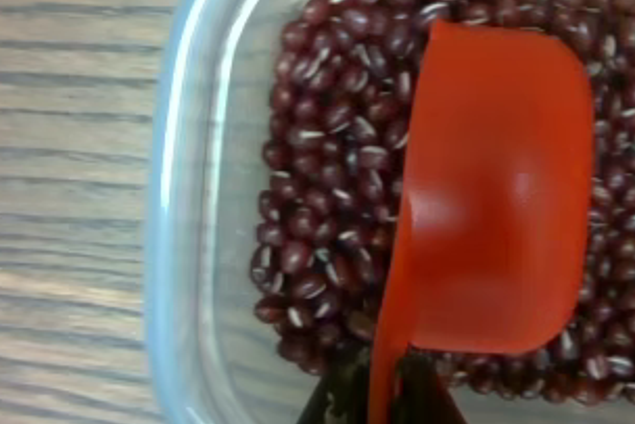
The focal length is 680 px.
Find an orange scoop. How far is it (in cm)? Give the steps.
Pixel: (494, 207)
Edge pixels: (395, 237), (581, 267)
Size in pixels = sqrt((581 - 395)^2 + (267 - 237)^2) = 188 px
True size: about 3.2 cm
Depth = focal length * true size / size in pixels = 680 * 3.2 / 188 = 11.6 cm
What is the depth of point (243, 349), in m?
0.177
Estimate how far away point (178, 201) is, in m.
0.103
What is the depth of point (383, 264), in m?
0.136
